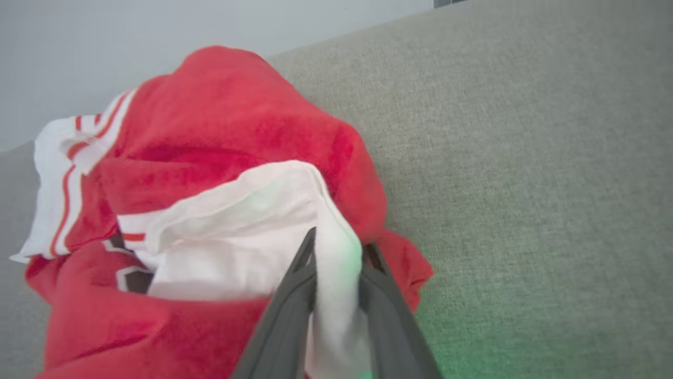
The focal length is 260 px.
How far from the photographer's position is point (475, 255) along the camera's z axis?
114 millimetres

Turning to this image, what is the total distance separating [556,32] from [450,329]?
20.6 cm

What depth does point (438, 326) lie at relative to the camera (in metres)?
0.105

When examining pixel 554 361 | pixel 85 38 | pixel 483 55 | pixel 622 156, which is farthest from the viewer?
pixel 85 38

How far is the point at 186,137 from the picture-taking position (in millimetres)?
114

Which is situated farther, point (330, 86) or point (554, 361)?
point (330, 86)

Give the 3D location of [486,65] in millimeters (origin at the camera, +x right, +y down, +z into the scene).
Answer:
(100, -81, 167)

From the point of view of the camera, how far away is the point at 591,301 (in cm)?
9.7

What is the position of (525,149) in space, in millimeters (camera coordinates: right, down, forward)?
(99, -20, 132)

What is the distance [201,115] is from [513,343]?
15.8cm

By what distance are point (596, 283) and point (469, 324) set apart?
0.175 feet

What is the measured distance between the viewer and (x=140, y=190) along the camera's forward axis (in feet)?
0.383

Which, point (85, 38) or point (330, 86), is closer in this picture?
point (330, 86)

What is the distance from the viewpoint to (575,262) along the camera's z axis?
0.104m

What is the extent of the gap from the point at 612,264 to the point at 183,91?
7.93 inches

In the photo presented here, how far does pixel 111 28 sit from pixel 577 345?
58.4cm

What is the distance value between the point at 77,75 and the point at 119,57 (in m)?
0.100

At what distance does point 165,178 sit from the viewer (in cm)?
11.7

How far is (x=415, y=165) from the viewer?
142 mm

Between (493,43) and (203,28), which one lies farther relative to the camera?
(203,28)

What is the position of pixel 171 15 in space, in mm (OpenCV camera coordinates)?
(-231, -247, 362)

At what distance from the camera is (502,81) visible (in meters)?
0.157

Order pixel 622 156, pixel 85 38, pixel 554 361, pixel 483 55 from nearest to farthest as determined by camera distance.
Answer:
pixel 554 361 → pixel 622 156 → pixel 483 55 → pixel 85 38
